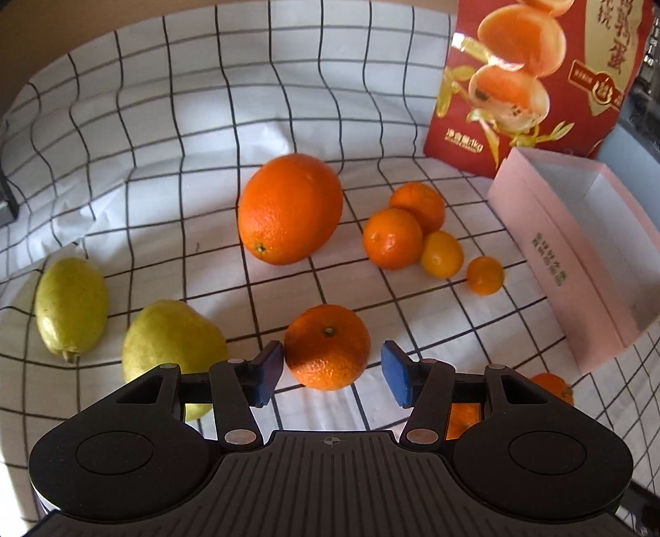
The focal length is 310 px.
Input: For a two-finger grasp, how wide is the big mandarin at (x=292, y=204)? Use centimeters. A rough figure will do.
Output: 6
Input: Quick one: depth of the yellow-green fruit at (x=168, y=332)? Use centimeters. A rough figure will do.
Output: 13
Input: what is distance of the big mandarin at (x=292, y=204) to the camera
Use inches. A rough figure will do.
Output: 7
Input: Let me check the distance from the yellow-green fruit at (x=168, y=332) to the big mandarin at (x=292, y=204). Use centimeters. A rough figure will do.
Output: 10
